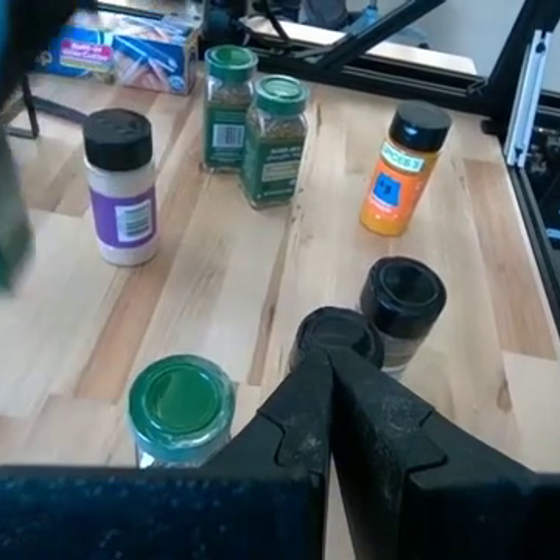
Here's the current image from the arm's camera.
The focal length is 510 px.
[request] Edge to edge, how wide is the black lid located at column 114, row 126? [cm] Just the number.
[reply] 4.2
